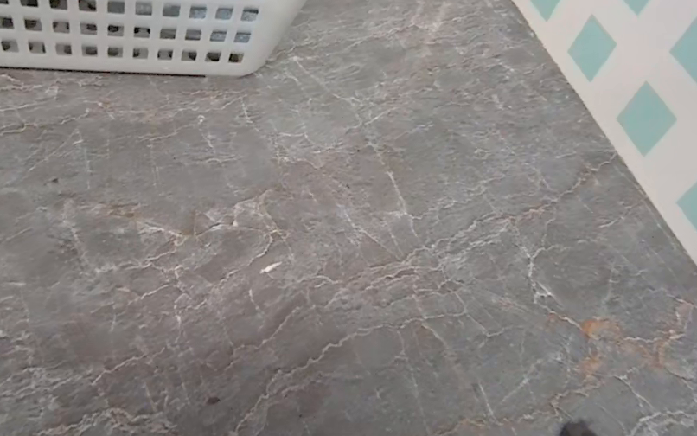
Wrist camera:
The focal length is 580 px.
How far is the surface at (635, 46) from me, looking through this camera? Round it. Its depth is about 38 centimeters.
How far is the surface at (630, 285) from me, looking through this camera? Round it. Its depth is about 28 centimeters.
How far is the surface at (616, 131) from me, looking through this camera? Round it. Its depth is about 40 centimeters.
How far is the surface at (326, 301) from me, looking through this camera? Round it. Its depth is about 22 centimeters.
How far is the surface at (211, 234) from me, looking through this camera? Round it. Its depth is about 23 centimeters.
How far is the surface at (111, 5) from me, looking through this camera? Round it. Its depth is about 21 centimeters.
